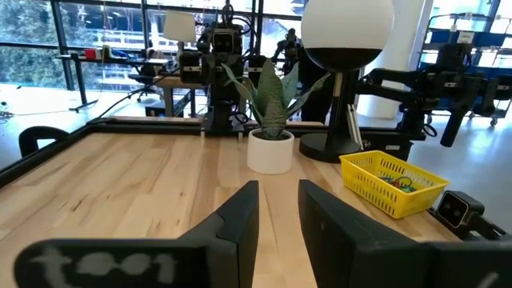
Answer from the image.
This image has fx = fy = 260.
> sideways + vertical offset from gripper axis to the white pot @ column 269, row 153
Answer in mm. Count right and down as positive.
[12, 140]
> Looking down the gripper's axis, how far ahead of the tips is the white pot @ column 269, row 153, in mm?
404
